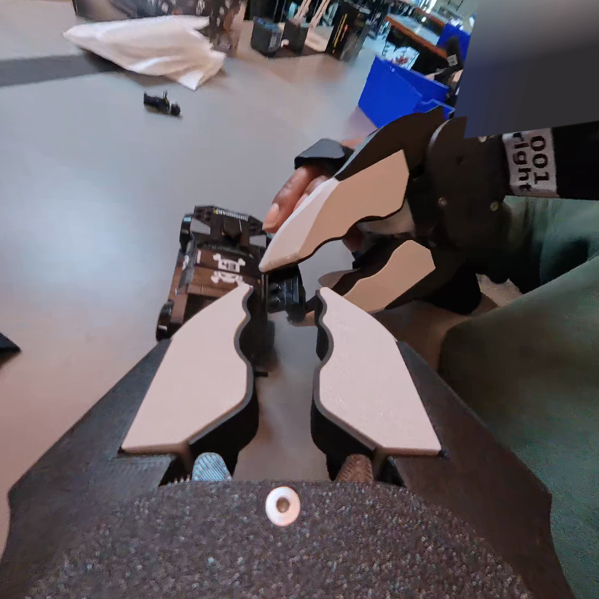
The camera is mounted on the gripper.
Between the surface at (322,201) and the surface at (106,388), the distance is 16.5 centimeters.
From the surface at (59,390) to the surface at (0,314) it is 6.3 centimeters.
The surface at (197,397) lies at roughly 7.1 centimeters from the camera.
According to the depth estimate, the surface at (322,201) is 13.8 centimeters from the camera.
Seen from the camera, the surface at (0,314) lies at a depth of 16.6 centimeters.
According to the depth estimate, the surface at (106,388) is 16.5 centimeters from the camera.
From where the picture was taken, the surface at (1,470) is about 12.7 centimeters away.
